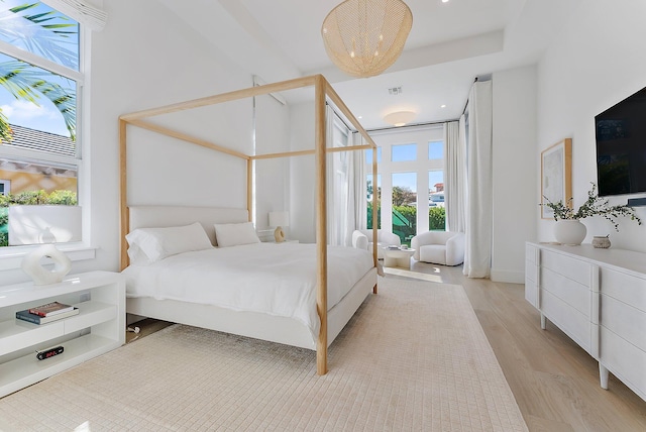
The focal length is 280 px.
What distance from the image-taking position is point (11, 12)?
2000 millimetres

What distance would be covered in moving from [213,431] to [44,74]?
111 inches

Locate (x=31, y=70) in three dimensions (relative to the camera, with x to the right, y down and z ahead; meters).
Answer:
(-2.19, -1.10, 2.08)

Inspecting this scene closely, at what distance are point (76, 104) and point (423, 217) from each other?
6.50 m

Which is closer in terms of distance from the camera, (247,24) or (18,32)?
(18,32)

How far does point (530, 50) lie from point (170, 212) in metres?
4.95

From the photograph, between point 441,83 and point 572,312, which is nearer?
point 572,312

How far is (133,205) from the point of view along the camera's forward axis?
2656mm

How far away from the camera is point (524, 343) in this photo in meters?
2.19

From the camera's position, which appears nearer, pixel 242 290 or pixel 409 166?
pixel 242 290

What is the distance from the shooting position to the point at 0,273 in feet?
6.02

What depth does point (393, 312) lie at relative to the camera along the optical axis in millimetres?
2863

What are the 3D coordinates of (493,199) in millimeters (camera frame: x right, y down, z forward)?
(2653, -260, 4324)

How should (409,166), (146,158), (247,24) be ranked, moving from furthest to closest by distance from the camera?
1. (409,166)
2. (247,24)
3. (146,158)

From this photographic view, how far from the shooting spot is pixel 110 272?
2385 mm

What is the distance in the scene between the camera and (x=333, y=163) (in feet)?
18.2

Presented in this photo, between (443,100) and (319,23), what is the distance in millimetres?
2933

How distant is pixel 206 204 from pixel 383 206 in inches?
188

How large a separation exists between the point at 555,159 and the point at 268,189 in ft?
13.4

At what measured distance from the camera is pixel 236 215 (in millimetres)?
3914

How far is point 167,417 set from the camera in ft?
4.55

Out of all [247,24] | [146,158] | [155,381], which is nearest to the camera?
[155,381]

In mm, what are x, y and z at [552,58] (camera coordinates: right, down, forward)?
(2885, -1985, 3482)
